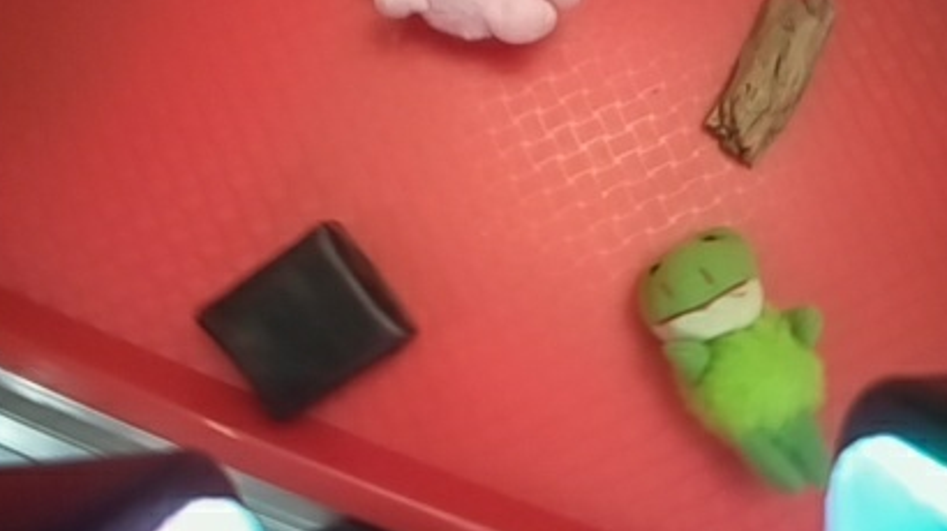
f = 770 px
Compared to the red tray at pixel (63, 227), is the green frog down or up on screen? -> Down
Give the horizontal direction the green frog has to move in to be centred in the image. -> Left
Moving the red tray at pixel (63, 227) horizontally to reach the black block at pixel (306, 315): right or left? -> Right
Quick check: is the black block at pixel (306, 315) less than 3 centimeters wide? -> No
Which is it in the photo: is the black block at pixel (306, 315) up or down from the red tray at pixel (63, 227)? -> Down
